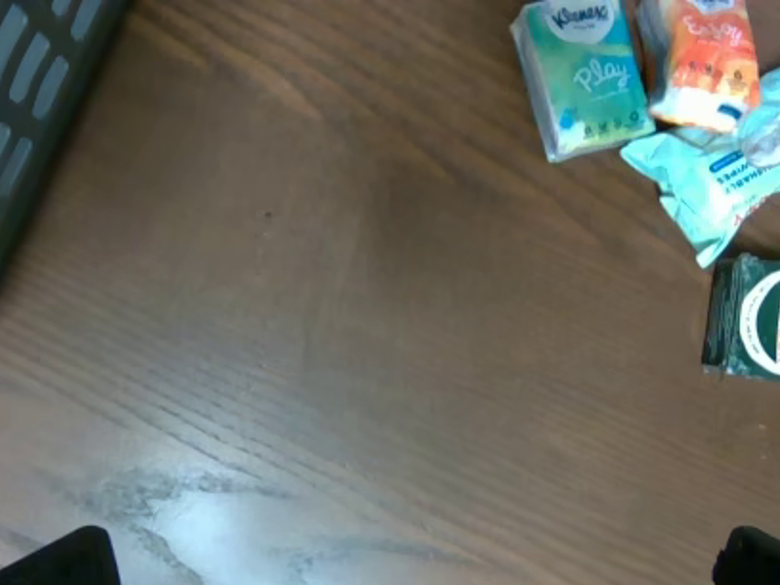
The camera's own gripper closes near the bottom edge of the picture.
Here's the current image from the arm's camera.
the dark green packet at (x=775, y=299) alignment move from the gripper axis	Right 19.0cm; down 4.8cm.
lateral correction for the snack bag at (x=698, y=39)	Right.
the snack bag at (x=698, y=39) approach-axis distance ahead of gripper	25.2cm.
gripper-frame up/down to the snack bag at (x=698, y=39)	Up 7.4cm.
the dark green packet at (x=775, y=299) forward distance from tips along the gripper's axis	22.9cm.
